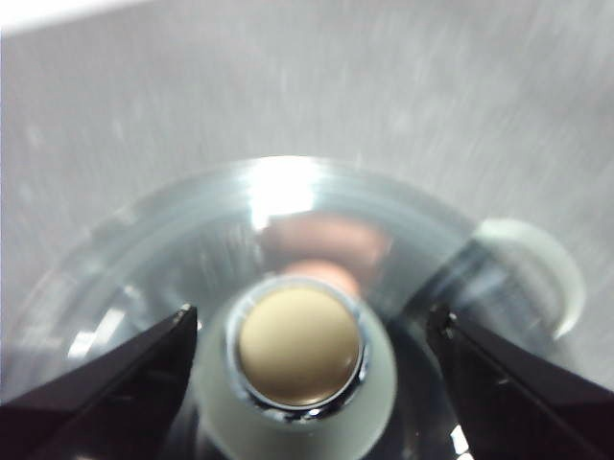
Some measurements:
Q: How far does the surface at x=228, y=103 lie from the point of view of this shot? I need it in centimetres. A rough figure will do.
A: 47 cm
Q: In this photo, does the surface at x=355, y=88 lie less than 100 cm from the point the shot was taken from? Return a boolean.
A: True
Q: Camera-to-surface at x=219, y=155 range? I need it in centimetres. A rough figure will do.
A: 43 cm
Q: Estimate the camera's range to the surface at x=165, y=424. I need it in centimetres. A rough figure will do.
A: 11 cm
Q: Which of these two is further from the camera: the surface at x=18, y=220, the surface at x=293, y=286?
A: The surface at x=18, y=220
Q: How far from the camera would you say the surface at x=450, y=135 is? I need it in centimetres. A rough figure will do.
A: 45 cm
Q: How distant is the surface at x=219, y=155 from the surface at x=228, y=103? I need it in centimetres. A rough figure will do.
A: 8 cm
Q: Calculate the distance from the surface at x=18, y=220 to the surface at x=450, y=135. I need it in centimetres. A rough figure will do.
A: 42 cm
